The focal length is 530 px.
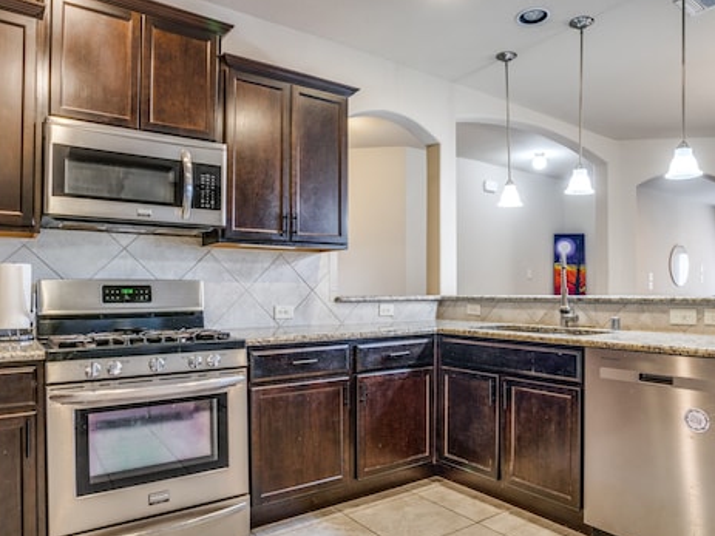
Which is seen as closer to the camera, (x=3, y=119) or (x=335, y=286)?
(x=3, y=119)

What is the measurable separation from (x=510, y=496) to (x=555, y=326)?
1.07 metres

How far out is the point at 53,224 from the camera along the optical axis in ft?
8.04

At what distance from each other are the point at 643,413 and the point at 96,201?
8.18ft

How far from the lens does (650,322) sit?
2768 mm

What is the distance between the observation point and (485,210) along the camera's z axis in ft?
21.9

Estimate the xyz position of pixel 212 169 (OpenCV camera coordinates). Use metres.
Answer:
(-0.71, -0.48, 2.64)

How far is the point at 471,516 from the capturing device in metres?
2.61

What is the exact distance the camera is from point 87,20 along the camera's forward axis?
239 centimetres

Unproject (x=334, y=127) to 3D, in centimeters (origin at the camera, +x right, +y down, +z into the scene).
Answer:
(-13, -82, 313)

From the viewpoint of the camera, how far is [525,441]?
2.61m

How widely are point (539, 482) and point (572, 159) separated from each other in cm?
481

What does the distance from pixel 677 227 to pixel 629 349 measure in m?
6.86

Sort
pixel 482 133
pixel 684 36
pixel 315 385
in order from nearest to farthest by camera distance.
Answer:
1. pixel 315 385
2. pixel 684 36
3. pixel 482 133

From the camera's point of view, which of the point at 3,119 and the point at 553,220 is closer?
the point at 3,119

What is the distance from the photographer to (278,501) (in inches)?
99.6

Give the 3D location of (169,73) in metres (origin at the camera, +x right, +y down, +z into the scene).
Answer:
(-0.90, -0.92, 2.58)

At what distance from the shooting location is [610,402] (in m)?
2.25

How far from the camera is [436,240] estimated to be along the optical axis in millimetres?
4032

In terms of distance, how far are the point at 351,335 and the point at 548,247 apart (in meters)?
5.43

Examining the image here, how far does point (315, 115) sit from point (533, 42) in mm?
1532

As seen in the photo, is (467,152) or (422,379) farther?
(467,152)

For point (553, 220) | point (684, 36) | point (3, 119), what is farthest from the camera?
point (553, 220)
